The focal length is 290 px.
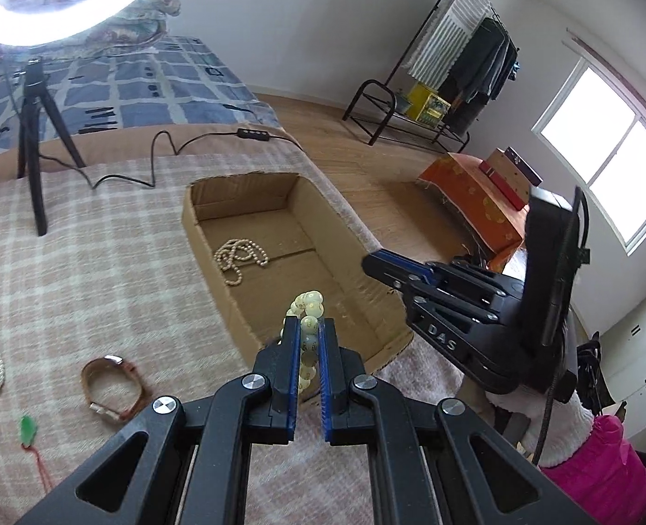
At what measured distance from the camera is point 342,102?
196.3cm

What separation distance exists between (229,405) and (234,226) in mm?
308

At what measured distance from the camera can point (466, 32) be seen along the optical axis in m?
1.34

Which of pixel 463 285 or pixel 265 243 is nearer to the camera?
pixel 463 285

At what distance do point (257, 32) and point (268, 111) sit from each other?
1051mm

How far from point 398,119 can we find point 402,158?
0.61m

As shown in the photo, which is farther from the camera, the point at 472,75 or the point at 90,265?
the point at 472,75

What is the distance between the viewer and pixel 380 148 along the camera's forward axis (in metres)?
1.77

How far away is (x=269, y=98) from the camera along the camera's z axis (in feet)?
5.09

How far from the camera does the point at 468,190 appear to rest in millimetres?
1420

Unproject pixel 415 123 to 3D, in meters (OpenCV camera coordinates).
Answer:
(0.704, -1.029, 1.884)

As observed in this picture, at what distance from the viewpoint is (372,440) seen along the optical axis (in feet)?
0.21

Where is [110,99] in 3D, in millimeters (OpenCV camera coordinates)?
(-475, -367, 432)

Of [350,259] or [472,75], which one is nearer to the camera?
[350,259]

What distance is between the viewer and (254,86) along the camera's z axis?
1484 mm

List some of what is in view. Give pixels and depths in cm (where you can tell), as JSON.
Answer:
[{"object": "pale bead bracelet", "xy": [308, 311]}, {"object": "clothes rack", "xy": [446, 75], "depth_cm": 168.0}, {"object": "brown watch", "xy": [114, 389], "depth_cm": 17.8}, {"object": "cardboard box", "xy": [231, 295], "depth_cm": 22.4}]

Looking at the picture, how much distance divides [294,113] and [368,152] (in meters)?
0.51

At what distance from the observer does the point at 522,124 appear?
221.7cm
